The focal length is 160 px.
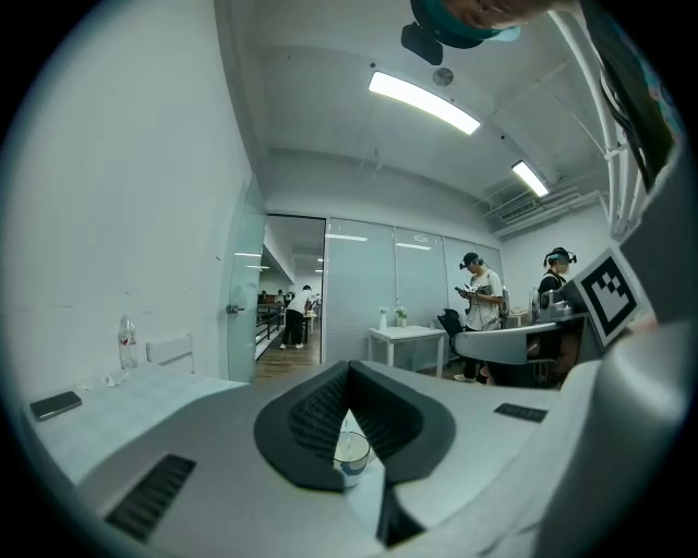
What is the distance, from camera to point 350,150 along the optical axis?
2161 millimetres

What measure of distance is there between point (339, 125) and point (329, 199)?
3.521 feet

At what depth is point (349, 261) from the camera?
2306 millimetres

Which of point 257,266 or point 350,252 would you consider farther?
point 350,252

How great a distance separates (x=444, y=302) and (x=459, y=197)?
2.554 m

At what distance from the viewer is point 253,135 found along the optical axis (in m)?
1.539

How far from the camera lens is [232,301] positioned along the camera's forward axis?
122.8 centimetres

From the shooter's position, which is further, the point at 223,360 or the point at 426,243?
the point at 426,243

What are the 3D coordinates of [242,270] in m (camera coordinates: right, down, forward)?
(-1.023, -0.069, 1.432)

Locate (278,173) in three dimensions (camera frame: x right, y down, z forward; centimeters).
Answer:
(-108.9, -162.9, 220.6)

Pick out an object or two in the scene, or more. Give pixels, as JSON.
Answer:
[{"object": "cup", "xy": [352, 449]}]

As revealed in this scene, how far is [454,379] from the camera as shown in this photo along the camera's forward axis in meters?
1.813

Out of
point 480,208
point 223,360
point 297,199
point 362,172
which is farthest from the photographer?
point 480,208

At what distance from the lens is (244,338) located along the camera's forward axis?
147.2 centimetres

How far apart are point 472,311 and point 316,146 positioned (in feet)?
10.249

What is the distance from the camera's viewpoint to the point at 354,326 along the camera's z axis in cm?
218.4

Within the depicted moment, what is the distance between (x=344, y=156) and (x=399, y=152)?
0.899 metres

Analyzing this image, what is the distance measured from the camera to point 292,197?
2223 mm
